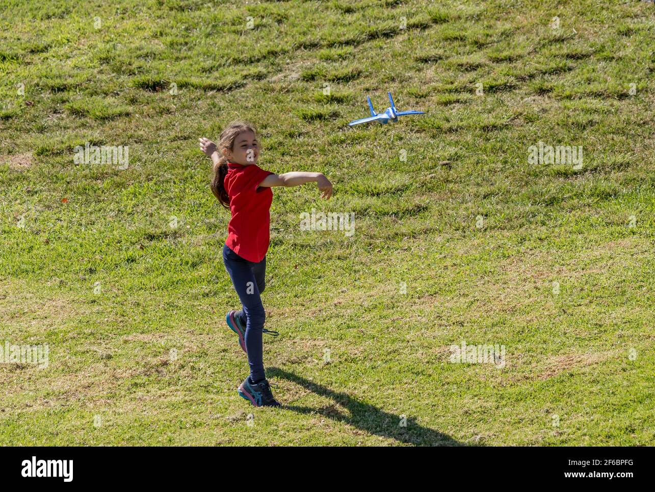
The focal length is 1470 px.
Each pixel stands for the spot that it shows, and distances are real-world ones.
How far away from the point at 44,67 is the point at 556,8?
941 centimetres

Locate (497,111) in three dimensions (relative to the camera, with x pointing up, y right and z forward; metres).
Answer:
(2.07, 2.61, 22.58)

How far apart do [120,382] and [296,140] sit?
10050 mm

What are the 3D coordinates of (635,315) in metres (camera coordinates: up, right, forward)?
(-0.63, 2.80, 13.34)

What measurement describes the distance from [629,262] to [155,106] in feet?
37.1

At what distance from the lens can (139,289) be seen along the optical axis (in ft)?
54.6

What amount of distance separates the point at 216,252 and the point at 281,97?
7065mm

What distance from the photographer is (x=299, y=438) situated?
432 inches

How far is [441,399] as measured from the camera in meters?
11.8

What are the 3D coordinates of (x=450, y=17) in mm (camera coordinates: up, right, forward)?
(4201, 2272, 27032)

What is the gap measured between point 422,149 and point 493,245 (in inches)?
180

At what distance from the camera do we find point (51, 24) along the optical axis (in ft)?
96.3

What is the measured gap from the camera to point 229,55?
2672 cm

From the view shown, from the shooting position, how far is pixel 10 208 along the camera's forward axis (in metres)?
20.3

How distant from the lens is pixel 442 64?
25.1 metres

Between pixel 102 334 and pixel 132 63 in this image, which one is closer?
pixel 102 334

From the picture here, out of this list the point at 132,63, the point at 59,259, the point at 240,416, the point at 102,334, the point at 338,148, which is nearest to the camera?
the point at 240,416

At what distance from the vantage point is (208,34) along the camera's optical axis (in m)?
27.9

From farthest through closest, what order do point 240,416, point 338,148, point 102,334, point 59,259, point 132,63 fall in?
1. point 132,63
2. point 338,148
3. point 59,259
4. point 102,334
5. point 240,416

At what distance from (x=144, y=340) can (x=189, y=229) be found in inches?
188

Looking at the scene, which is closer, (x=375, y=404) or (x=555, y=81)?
(x=375, y=404)

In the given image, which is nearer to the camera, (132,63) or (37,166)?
(37,166)
